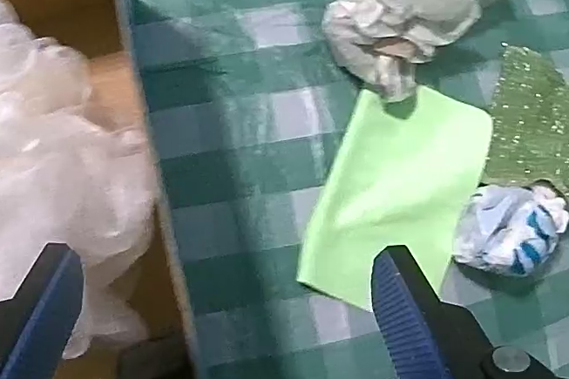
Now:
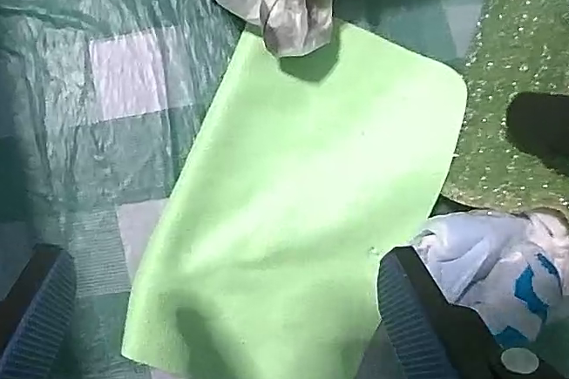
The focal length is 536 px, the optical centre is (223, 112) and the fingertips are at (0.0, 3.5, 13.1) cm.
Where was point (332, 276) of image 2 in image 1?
[421, 229]
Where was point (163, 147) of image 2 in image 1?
[317, 156]
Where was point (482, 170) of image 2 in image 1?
[503, 165]
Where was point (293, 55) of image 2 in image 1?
[393, 101]
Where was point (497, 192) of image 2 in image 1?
[513, 176]
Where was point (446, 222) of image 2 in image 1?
[486, 189]
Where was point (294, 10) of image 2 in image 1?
[395, 75]
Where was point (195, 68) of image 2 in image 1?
[334, 110]
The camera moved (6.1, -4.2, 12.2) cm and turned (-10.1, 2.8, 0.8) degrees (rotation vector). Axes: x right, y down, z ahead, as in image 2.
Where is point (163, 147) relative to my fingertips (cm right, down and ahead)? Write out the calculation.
In image 1: (317, 156)
Lens distortion: small
Without the rotation = (317, 156) rotated by (10.1, -2.8, -0.8) degrees = (290, 60)
Parallax in x = 290 - 163 = 127 px
Pixels from centre = 290 - 223 = 67 px
Depth = (focal length * move right - pixels from centre * move ahead) / parallax = (536 * 6.1 - 67 * 12.2) / 127 = (3269.6 - 817.4) / 127 = 2452.2 / 127 = 19.3 cm
Right of the camera = (x - centre x) * depth / focal length = (163 - 223) * 19.3 / 536 = -2.2 cm
Down from the camera = (y - centre y) * depth / focal length = (147 - 112) * 19.3 / 536 = 1.3 cm
Offset = (right, down, depth) - fingertips = (-2.2, 1.3, 19.3) - (0.0, 3.5, 13.1) = (-2.2, -2.2, 6.2) cm
Would the fingertips close on that exact spot? no
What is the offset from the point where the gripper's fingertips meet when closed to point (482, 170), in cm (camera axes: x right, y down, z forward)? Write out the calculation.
In image 1: (503, 165)
Lens distortion: large, but it mostly cancels out here
Without the rotation = (503, 165) rotated by (10.1, -2.8, -0.8) degrees = (470, 66)
Parallax in y = 66 - 170 = -104 px
Pixels from centre = 66 - 112 = -46 px
Depth = (focal length * move down - pixels from centre * move ahead) / parallax = (536 * (-4.2) - (-46) * 12.2) / (-104) = (-2251.2 - (-561.2)) / (-104) = -1690 / (-104) = 16.2 cm
Right of the camera ≈ 8.6 cm
Down from the camera ≈ 1.9 cm
Offset = (right, down, depth) - fingertips = (8.6, 1.9, 16.2) - (0.0, 3.5, 13.1) = (8.6, -1.6, 3.1) cm
Would the fingertips close on that exact spot? no
